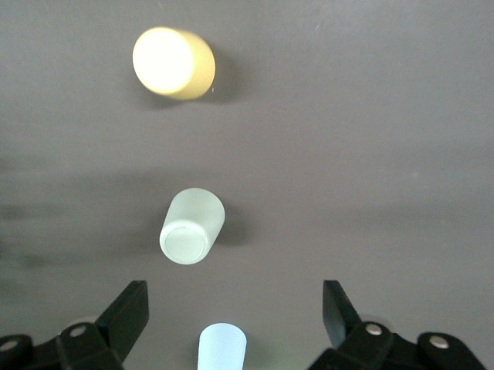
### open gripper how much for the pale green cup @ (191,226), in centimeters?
6.4 centimeters

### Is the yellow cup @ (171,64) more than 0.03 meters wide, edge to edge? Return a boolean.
True

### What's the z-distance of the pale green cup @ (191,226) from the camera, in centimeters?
31.5 centimeters

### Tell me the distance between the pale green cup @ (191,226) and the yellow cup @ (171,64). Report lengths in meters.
0.160 meters

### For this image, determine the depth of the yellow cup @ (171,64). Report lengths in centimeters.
27.1 centimeters

